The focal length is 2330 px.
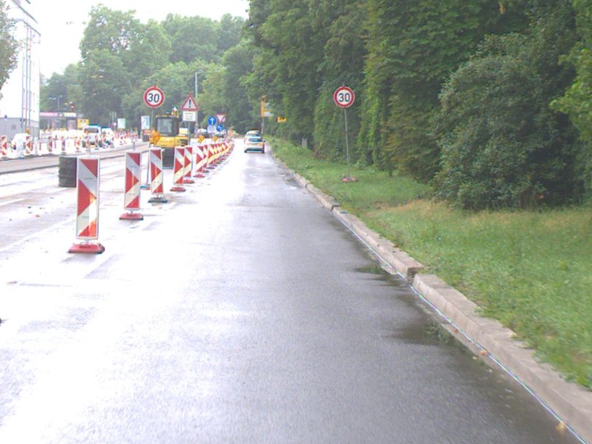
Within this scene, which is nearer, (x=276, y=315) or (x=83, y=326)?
(x=83, y=326)

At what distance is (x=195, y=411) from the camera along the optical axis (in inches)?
515

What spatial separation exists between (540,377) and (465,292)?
24.1 ft

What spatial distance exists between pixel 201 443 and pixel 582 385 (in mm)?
2702

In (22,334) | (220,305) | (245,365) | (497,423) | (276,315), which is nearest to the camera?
(497,423)

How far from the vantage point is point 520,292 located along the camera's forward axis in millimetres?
19068

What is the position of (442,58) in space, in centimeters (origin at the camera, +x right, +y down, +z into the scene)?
(280, -309, 4437)

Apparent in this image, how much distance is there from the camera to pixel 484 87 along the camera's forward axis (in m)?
39.4

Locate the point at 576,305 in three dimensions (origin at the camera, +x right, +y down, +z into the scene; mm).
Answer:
(2070, 614, 17204)

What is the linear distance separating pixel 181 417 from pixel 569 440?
2.16m

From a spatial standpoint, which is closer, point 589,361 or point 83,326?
point 589,361

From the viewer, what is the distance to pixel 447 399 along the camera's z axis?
45.0ft

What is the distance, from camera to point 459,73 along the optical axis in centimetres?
4409

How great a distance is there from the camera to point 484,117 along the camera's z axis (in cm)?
3983

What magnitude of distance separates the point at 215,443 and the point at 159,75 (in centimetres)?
5594

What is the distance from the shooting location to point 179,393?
14.0 m

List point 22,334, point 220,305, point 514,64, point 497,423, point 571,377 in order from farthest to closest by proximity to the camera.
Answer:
point 514,64, point 220,305, point 22,334, point 571,377, point 497,423

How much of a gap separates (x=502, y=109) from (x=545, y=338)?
23.2 meters

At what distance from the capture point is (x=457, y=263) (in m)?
26.6

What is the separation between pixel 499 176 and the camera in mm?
39122

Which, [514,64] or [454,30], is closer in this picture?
[514,64]

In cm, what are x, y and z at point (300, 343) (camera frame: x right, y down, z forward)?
(4, 91, 1764)

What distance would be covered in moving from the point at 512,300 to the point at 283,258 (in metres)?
11.6
